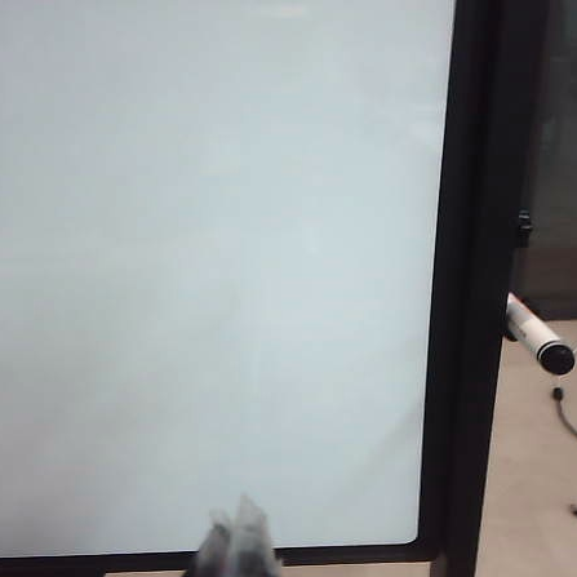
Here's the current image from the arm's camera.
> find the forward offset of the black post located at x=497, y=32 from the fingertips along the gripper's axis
21.9cm.
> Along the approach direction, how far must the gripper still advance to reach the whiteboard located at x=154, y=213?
21.5cm.
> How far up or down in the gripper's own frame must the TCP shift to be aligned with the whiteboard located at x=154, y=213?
Down: 3.3cm.
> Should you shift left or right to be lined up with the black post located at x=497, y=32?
Right.
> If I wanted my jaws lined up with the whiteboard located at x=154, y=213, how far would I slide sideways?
Left: 6.4cm.
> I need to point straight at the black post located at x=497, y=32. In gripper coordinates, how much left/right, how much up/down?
Right: 9.4cm; up: 5.0cm.
